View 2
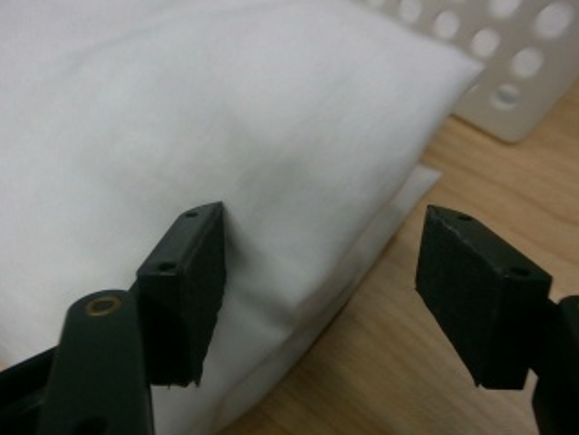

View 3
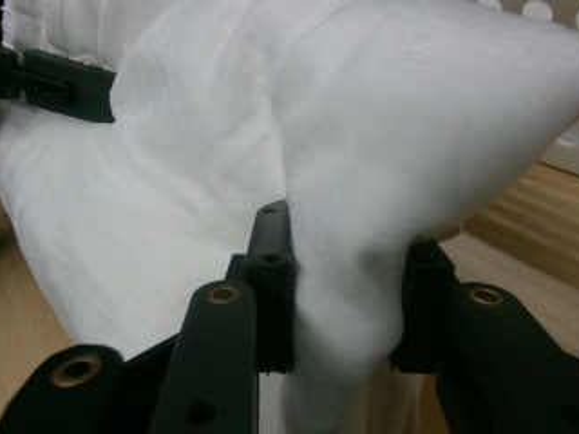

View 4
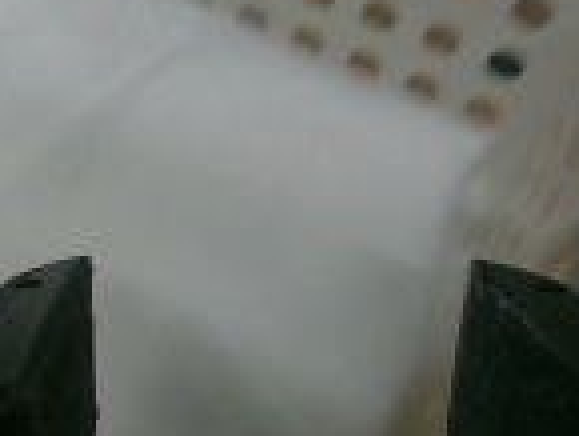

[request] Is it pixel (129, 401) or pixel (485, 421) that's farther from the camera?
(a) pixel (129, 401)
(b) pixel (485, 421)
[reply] a
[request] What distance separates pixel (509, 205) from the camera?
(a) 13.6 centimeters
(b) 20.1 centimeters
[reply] b
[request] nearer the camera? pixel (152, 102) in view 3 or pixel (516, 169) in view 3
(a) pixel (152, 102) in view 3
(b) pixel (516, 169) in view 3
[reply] b
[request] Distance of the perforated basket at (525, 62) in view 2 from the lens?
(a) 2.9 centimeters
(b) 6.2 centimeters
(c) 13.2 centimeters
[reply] c
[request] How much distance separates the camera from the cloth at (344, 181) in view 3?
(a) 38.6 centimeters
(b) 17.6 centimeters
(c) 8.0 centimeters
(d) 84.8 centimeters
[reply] c
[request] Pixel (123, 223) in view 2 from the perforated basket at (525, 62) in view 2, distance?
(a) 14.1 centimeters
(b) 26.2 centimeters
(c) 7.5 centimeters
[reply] a
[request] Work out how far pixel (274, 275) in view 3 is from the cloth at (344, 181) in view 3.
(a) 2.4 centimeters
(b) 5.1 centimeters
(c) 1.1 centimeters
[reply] a
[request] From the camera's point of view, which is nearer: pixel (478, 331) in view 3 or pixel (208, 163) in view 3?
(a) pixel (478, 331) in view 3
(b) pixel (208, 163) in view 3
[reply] a
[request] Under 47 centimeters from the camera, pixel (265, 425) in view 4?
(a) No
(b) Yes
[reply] b
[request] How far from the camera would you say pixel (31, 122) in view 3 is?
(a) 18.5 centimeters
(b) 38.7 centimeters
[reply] a
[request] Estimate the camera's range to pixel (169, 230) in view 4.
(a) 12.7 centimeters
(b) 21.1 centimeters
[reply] b
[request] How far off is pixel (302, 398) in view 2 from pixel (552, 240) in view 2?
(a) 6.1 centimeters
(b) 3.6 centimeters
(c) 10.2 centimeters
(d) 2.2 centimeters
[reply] c
